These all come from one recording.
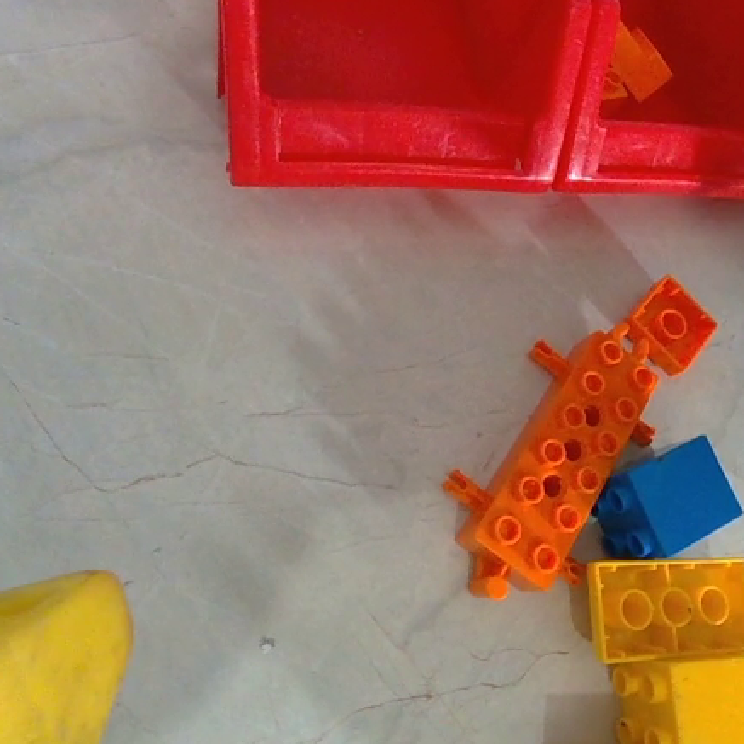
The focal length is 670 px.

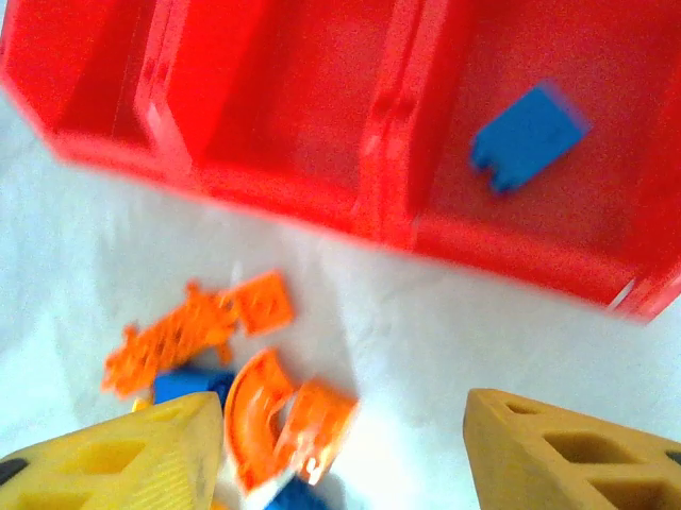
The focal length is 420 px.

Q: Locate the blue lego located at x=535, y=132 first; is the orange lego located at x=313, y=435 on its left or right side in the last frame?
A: left
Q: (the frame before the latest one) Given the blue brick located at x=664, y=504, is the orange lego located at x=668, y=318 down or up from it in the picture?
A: up
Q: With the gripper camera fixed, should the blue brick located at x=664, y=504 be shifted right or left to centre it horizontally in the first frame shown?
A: left
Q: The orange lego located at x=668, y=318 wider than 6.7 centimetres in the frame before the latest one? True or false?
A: False.
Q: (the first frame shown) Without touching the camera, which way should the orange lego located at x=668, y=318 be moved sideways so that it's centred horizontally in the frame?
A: left
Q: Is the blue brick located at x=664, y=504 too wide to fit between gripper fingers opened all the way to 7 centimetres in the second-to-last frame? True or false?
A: False.
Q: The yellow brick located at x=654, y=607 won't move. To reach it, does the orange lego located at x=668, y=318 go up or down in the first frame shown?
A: down
